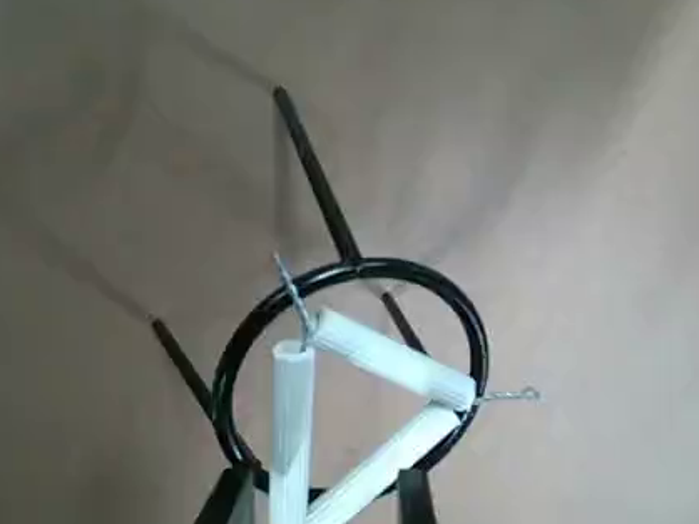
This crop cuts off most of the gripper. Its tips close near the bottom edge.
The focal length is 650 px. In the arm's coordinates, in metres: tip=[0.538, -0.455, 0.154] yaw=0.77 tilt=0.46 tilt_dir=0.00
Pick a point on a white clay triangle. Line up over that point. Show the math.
White clay triangle: pixel (377, 360)
Spot straight below the gripper: (316, 476)
Offset right in the picture ≈ 0.016 m
Offset up in the picture ≈ 0.032 m
Picture right, in the arm's axes = (cos(yaw), sin(yaw)) = (cos(0.77), sin(0.77)) = (0.718, 0.696)
Picture up, in the arm's axes = (-sin(yaw), cos(yaw)) = (-0.696, 0.718)
Move = offset right * picture right + offset up * picture up = 0.016 * (0.718, 0.696) + 0.032 * (-0.696, 0.718) = (-0.011, 0.034) m
Target = tip + move = (0.538, -0.455) + (-0.011, 0.034) = (0.527, -0.421) m
Distance to move = sqrt((-0.011)^2 + 0.034^2) = 0.036 m
Lined up to begin with (within 0.02 m)? 0.036 >= 0.02, so no
